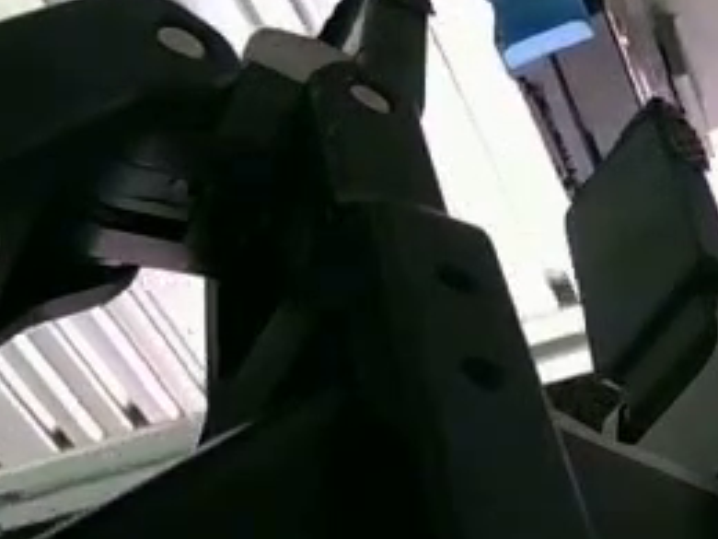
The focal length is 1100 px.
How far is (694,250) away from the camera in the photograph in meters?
0.123

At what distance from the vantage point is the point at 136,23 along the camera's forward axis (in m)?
0.105

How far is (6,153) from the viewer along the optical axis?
0.281 ft

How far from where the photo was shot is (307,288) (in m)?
0.099

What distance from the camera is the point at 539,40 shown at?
0.616ft

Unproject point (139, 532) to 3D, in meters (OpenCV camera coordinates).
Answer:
(-0.013, 0.016, 0.070)

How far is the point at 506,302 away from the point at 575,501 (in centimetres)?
1.9

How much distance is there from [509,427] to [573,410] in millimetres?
44

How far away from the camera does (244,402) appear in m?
0.098

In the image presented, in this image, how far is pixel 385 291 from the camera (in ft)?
0.275

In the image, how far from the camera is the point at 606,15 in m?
0.194

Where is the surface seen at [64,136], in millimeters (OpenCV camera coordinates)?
(-24, -11, 91)

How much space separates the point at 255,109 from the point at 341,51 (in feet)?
0.065

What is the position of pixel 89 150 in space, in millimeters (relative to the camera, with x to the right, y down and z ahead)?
(-23, -10, 96)

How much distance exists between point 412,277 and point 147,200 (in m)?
0.033

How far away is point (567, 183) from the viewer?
218mm
